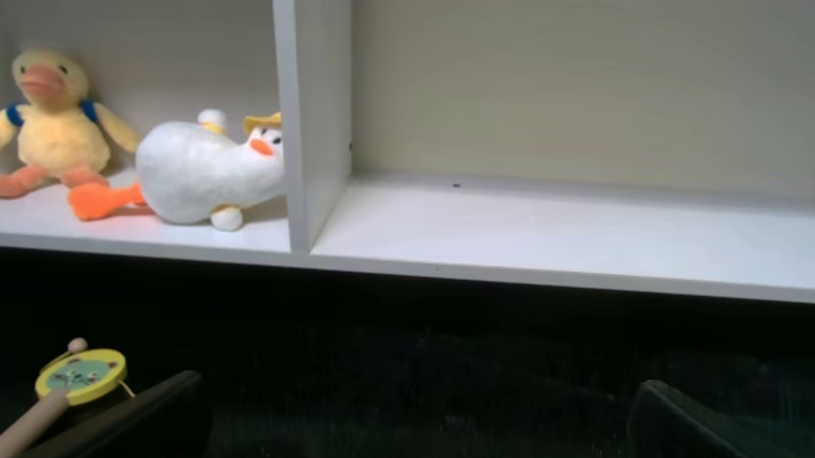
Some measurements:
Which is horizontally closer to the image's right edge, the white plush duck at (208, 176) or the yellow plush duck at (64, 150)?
the white plush duck

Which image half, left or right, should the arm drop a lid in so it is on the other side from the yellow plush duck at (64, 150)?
right

